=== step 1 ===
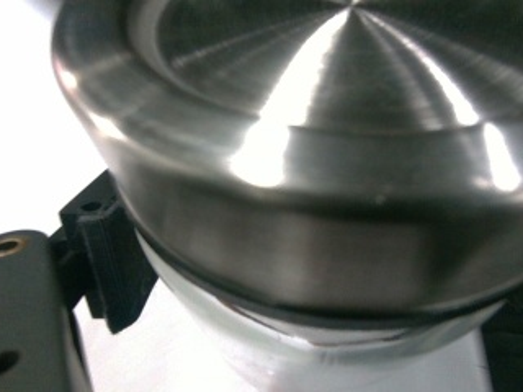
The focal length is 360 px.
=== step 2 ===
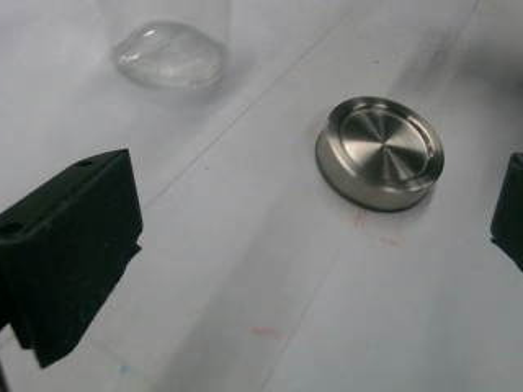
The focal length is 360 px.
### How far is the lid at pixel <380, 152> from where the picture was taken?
around 19.5 cm

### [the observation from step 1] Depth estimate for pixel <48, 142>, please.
around 28.4 cm

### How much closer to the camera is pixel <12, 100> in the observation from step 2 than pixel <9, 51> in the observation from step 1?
15.5 cm

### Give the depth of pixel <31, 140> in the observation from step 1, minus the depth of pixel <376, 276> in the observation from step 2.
11.4 cm

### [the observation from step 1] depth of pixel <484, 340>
around 17.6 cm

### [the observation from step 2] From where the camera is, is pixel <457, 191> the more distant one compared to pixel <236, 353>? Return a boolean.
true

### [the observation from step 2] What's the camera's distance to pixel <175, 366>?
around 14.4 cm

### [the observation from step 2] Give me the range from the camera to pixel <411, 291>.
around 17.1 cm

